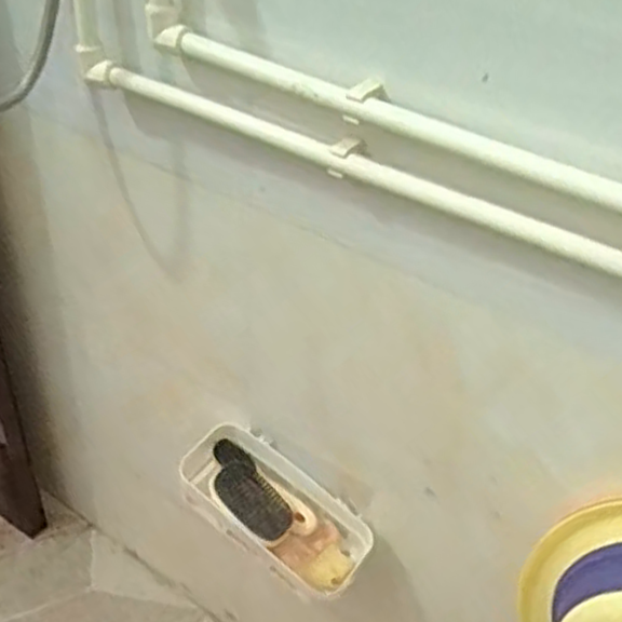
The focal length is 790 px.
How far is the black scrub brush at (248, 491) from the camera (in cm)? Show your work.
Edge pixels: (213, 446), (285, 535)
Physical size across the line of sight ≈ 14.8 cm
Apparent size = √((285 − 213)² + (535 − 446)²) = 114 px
Depth = focal length × physical size ÷ apparent size = 790 × 14.8 ÷ 114 = 102.6 cm
